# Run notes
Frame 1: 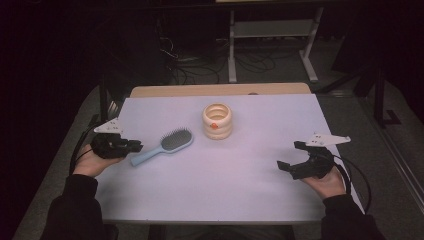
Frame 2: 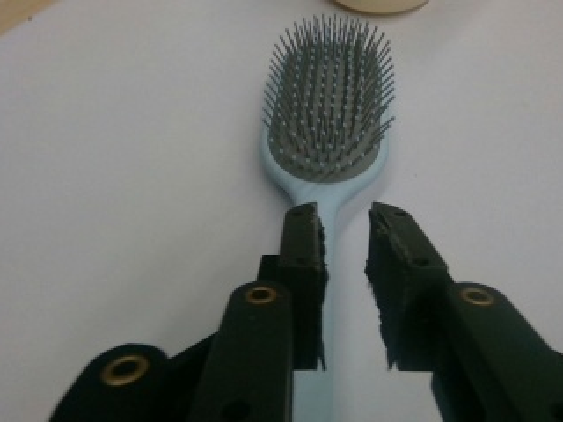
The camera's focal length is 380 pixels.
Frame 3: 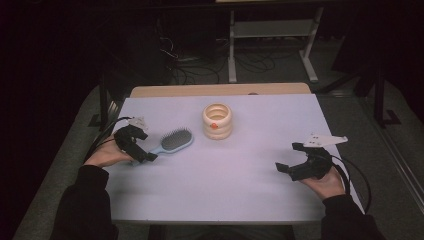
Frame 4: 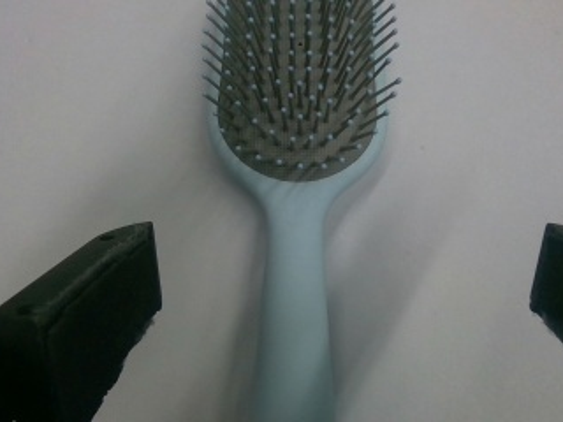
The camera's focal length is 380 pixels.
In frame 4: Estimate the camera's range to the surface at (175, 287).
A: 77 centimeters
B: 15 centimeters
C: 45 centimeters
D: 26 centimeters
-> B
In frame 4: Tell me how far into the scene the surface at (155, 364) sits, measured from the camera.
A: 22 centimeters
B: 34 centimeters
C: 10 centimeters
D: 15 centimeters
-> D
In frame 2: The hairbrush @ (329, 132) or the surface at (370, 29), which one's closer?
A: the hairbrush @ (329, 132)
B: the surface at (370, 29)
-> A
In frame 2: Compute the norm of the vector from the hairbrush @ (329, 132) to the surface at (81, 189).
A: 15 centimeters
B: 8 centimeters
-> A
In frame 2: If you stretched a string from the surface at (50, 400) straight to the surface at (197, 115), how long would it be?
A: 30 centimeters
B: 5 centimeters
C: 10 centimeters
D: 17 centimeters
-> D
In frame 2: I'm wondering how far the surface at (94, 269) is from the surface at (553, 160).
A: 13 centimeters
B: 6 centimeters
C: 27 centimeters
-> C
